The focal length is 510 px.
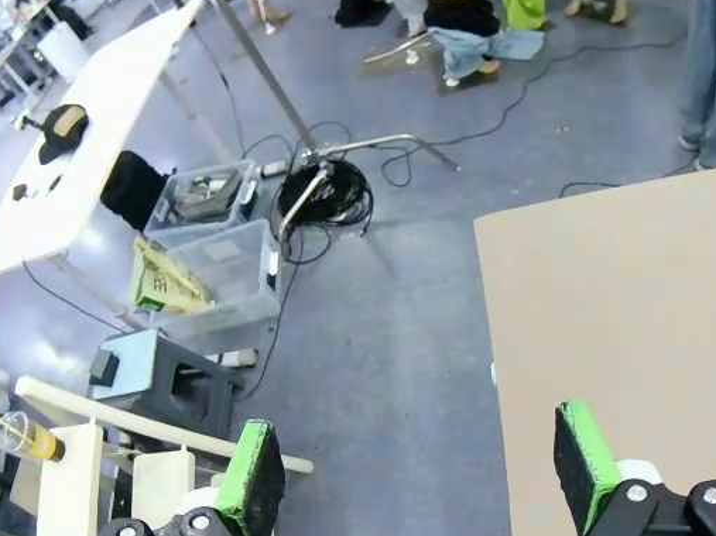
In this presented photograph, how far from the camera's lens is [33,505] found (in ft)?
5.119

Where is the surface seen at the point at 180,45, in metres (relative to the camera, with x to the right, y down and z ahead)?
(-1.533, -1.889, 3.913)

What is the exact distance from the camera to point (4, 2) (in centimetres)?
448.3

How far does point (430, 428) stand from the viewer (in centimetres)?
142.3

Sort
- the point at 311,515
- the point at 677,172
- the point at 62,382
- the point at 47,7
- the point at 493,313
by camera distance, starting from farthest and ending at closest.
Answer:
1. the point at 47,7
2. the point at 62,382
3. the point at 677,172
4. the point at 311,515
5. the point at 493,313

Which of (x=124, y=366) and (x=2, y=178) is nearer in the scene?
(x=124, y=366)

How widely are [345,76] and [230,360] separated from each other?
160.6cm

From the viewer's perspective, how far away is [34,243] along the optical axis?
1.171 meters

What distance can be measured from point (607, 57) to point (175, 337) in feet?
7.302

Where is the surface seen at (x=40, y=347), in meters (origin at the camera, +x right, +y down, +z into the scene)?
(-1.742, 0.416, 2.404)

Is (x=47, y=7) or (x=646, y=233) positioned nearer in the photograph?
(x=646, y=233)

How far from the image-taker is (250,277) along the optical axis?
1.988 metres

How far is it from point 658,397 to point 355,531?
110.8 centimetres

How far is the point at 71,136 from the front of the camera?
1357 mm

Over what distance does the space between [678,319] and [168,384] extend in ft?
4.504

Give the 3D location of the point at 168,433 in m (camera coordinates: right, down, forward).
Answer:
(-0.486, 0.415, 1.196)

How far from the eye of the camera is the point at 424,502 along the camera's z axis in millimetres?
1307

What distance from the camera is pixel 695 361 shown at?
46.7cm

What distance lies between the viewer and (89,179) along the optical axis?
1.218 meters

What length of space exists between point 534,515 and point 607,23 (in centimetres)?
241.9

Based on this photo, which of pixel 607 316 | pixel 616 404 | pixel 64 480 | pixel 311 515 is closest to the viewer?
pixel 616 404

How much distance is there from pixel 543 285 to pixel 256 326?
1.434m

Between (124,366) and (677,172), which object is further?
(677,172)
